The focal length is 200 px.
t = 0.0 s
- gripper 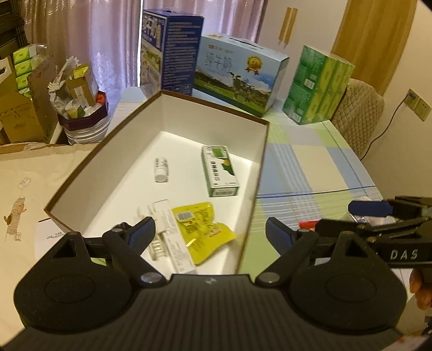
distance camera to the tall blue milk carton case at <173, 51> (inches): 15.6
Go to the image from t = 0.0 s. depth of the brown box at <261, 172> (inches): 11.5
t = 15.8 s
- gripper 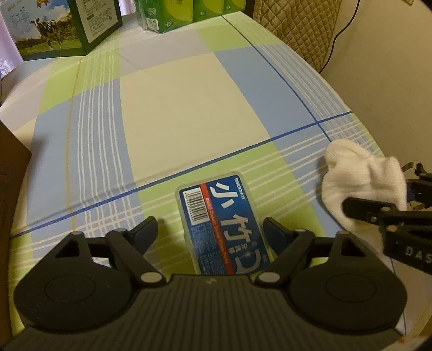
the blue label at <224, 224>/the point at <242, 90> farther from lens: point at <242, 90>
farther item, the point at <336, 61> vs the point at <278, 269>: point at <336, 61>
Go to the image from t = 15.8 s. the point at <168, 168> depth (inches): 7.4
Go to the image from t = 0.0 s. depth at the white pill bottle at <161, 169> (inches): 15.1
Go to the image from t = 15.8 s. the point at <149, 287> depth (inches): 2.2
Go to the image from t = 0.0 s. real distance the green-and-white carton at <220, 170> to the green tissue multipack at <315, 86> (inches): 16.9
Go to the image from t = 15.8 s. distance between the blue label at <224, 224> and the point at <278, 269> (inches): 2.9
